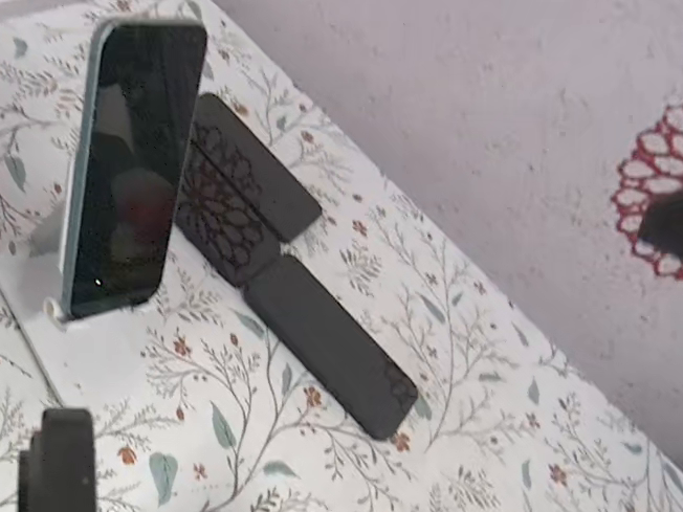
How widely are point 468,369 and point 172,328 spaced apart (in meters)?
0.290

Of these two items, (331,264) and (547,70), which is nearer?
(331,264)

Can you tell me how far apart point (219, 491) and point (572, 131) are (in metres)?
0.499

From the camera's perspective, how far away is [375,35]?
32.04 inches

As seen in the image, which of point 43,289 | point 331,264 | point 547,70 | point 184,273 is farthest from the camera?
point 547,70

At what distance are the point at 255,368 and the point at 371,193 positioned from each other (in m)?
0.287

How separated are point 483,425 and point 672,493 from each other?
8.37 inches

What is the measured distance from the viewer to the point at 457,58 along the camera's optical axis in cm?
79.5

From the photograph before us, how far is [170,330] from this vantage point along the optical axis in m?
0.478

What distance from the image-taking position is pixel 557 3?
0.755m

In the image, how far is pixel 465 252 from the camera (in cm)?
84.9

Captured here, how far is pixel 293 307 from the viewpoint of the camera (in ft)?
1.844

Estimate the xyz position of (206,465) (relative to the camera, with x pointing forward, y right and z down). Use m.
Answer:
(0.428, -0.080, 0.120)

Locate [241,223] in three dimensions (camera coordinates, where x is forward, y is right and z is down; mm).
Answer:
(585, -81, -25)

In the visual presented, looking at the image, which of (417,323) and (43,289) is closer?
(43,289)

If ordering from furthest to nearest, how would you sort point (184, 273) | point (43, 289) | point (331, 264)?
point (331, 264), point (184, 273), point (43, 289)

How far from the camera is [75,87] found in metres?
0.571

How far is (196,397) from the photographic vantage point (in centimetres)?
45.7

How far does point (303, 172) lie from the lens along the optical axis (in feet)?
2.298

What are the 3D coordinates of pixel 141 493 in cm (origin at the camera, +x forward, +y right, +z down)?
(38.5, -11.0, 12.7)

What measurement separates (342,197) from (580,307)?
10.75 inches

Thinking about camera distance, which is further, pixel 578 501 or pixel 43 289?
pixel 578 501

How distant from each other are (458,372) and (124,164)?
0.385 meters
